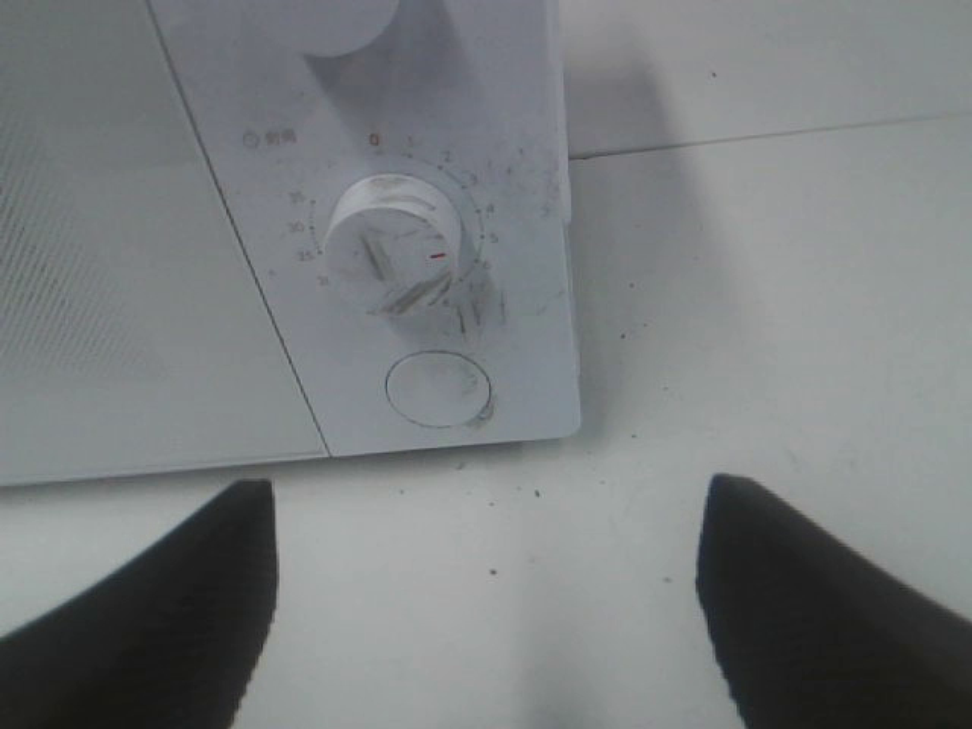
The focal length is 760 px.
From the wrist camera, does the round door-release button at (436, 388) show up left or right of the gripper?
Left.

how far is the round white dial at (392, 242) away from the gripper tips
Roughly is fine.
10 cm.

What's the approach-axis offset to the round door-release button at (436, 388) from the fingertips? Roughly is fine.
13 cm.

